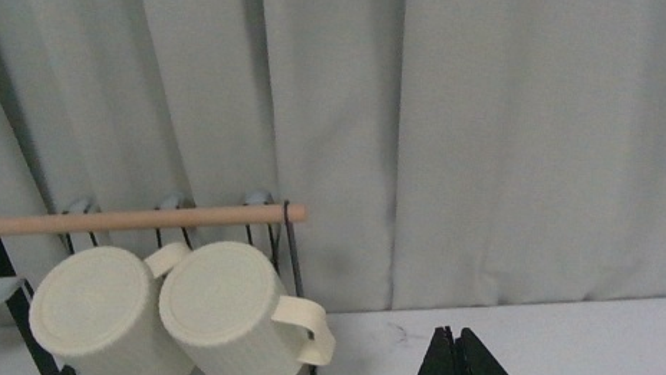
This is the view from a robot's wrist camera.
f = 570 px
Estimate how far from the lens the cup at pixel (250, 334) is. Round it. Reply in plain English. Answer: From where the picture was taken, the cup at pixel (250, 334) is about 0.34 m away.
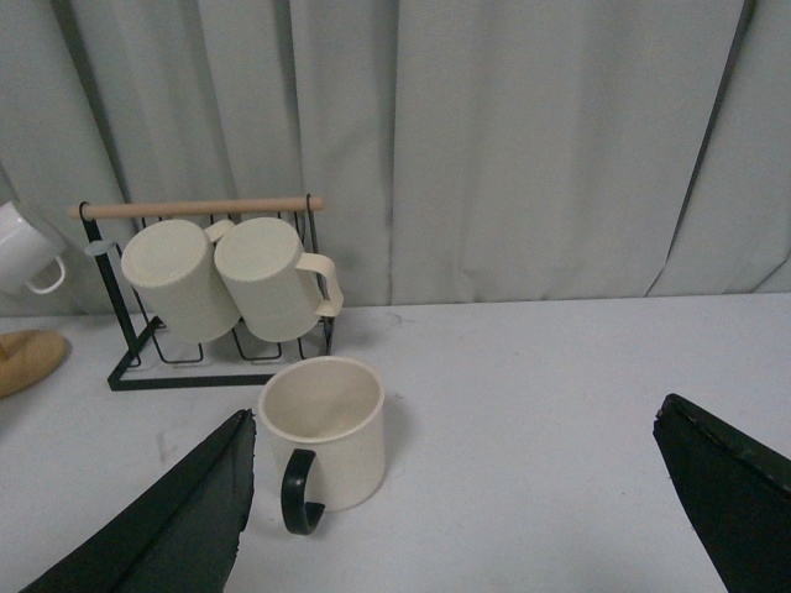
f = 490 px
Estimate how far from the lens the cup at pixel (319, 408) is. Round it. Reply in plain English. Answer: From where the picture was taken, the cup at pixel (319, 408) is about 0.43 m away.
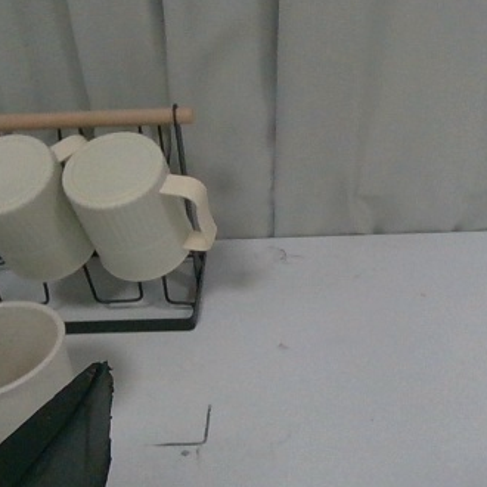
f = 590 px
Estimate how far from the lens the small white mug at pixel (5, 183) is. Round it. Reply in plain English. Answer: From where the picture was taken, the small white mug at pixel (5, 183) is about 0.41 m away.
